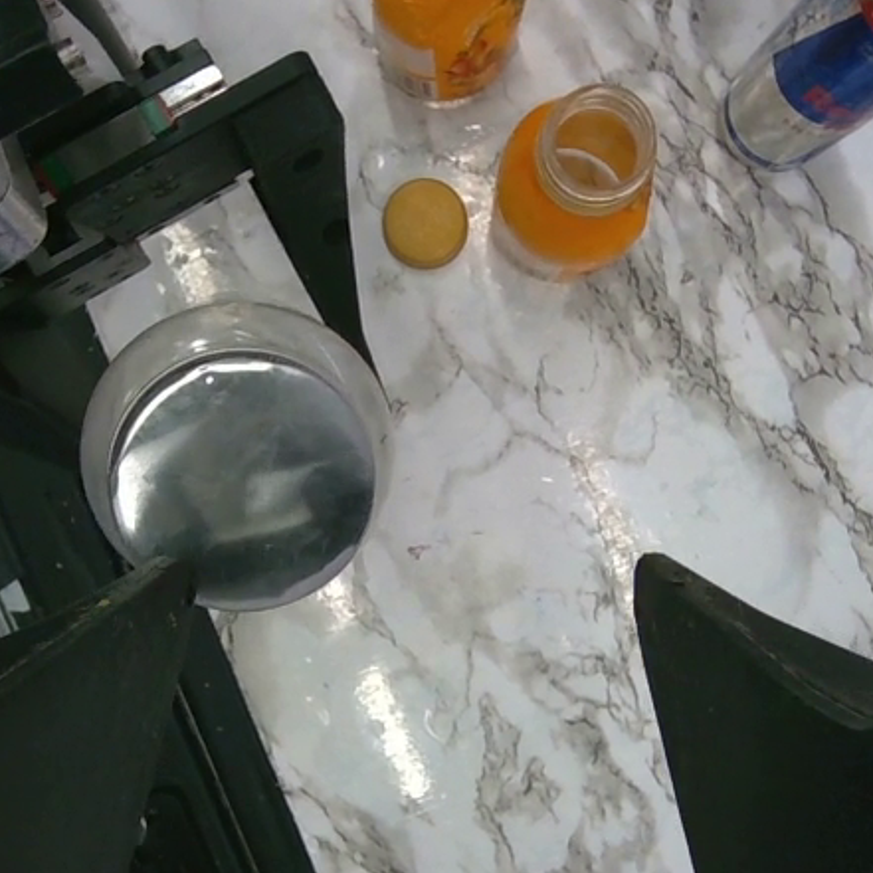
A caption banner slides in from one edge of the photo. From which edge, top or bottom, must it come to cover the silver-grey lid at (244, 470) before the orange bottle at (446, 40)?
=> bottom
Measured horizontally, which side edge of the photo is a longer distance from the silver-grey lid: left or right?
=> right
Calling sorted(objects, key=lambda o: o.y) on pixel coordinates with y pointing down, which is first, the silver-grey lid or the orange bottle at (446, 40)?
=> the orange bottle
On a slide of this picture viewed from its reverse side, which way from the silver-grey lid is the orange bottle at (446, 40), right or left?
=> left
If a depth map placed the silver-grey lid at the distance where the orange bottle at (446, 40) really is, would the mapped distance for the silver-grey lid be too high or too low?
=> too high
